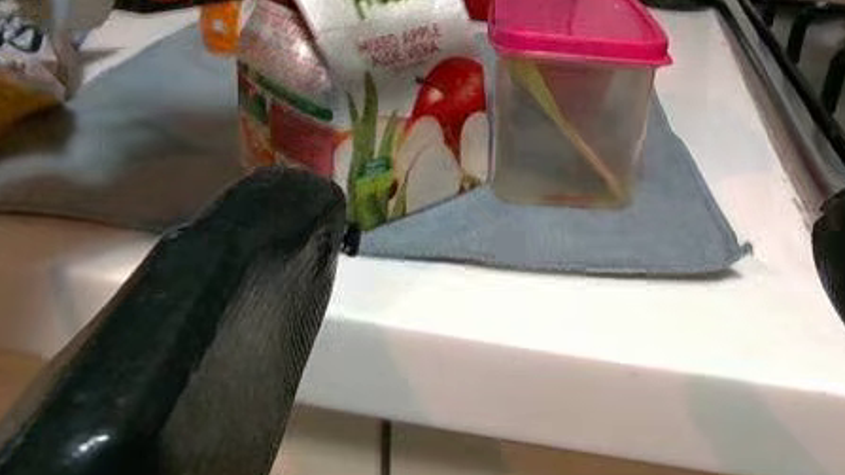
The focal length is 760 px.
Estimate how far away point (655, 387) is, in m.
0.21
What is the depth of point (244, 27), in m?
0.26
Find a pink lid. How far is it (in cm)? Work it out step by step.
Pixel: (539, 17)
Edges: (491, 15), (662, 31)
Span in the image = sqrt((662 - 491)^2 + (31 - 15)^2) = 172 px
Real span ≈ 6.4 cm
Depth = focal length * real span / span in the image = 760 * 6.4 / 172 = 28.3 cm
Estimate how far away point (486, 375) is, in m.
0.22
